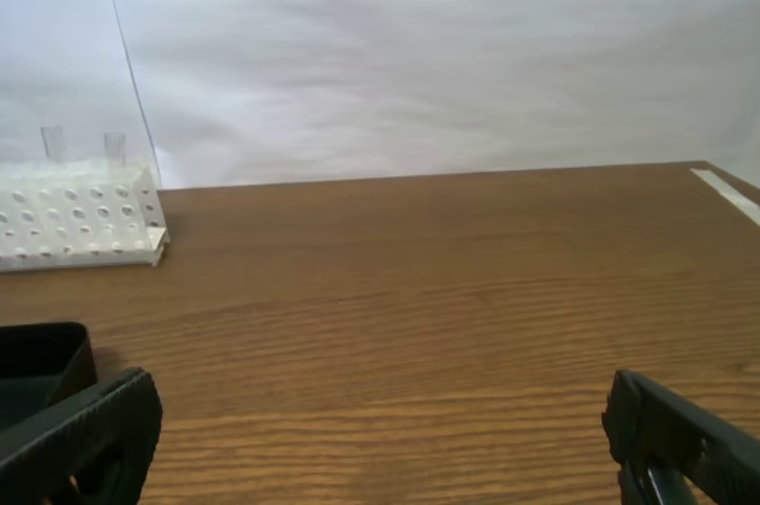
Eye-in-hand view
1. Would the hand remain short of the tray located at 2,364 following a 20 centimeters forward move along its axis? Reply YES or NO.
NO
2. side-to-side offset of the tray located at 2,364 from fingertips
Measure in centimetres.
About 27.6 centimeters to the left, I think.
3. How far apart are the fingertips and the rack located at 51,216 in centimetres?
approx 44.8 centimeters
